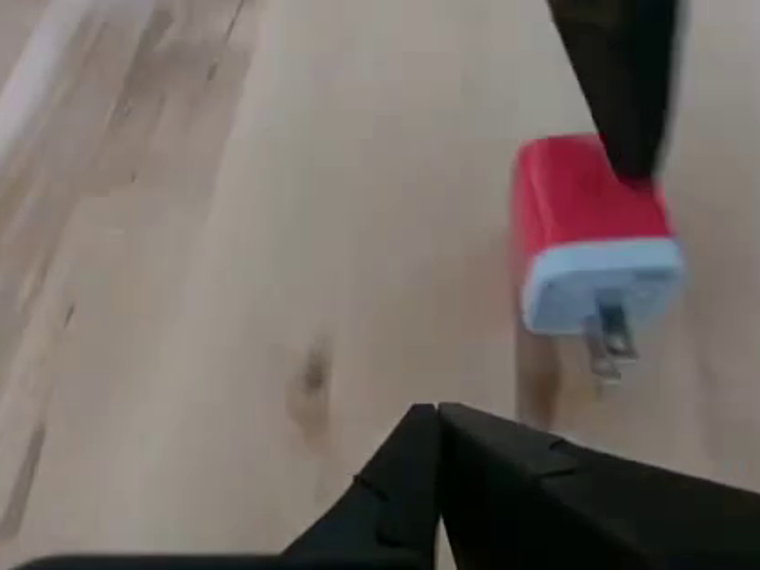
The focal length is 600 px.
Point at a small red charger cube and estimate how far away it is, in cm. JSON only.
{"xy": [598, 254], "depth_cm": 12.5}
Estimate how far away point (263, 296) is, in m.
0.16
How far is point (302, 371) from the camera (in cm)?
15.3
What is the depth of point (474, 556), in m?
0.08
